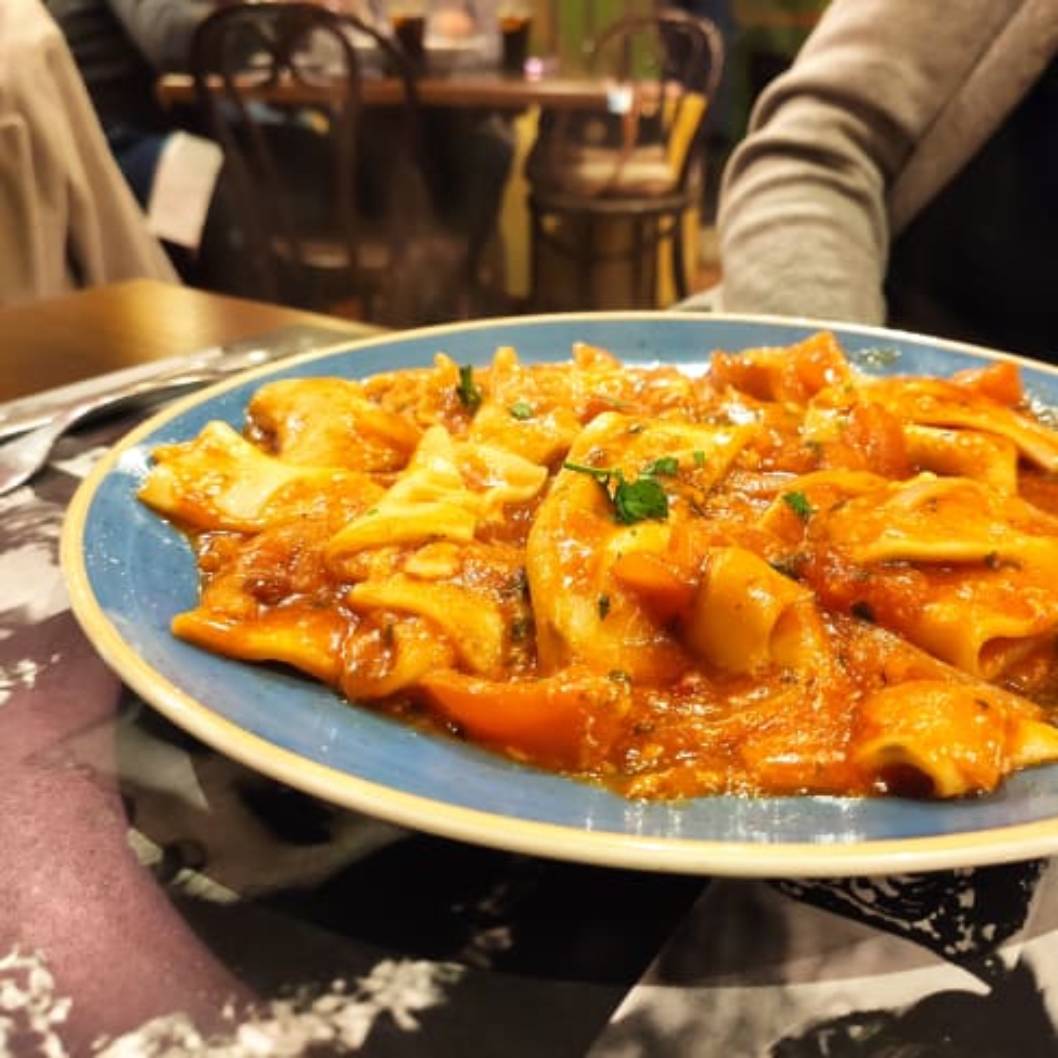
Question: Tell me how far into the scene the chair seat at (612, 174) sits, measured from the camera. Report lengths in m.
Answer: 4.23m.

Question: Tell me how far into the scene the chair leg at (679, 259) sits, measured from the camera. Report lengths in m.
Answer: 4.53m.

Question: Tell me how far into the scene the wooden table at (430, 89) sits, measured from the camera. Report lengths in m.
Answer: 3.83m.

